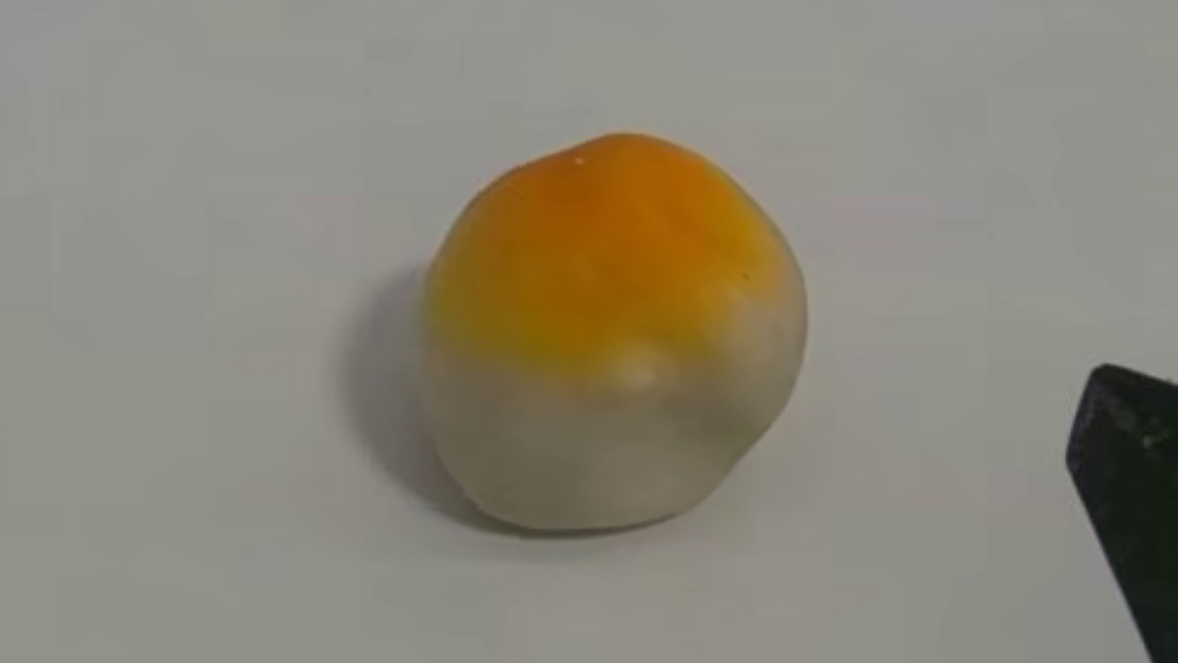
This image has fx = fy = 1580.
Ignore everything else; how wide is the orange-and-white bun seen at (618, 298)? about 54 millimeters
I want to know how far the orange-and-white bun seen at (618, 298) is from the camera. about 214 millimeters
